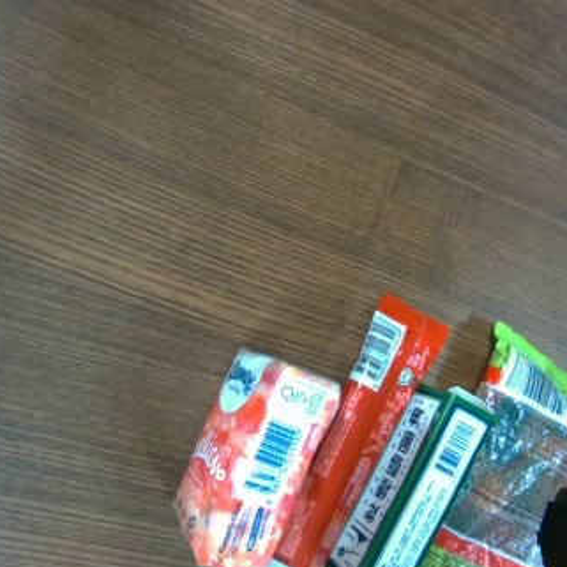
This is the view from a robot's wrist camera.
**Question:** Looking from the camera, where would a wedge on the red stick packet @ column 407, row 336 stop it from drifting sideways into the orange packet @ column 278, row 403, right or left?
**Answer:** Left

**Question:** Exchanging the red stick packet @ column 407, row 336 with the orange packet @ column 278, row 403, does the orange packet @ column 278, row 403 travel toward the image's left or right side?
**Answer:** Right

